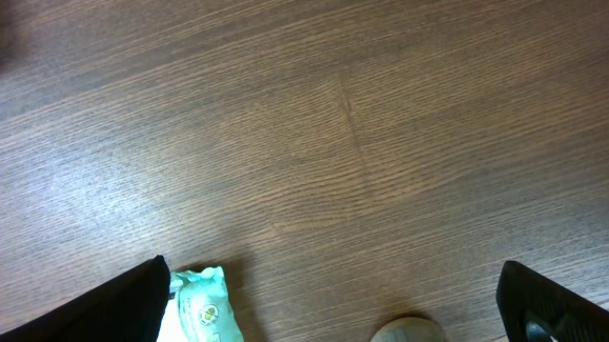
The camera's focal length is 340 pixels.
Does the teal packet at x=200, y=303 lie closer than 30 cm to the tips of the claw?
yep
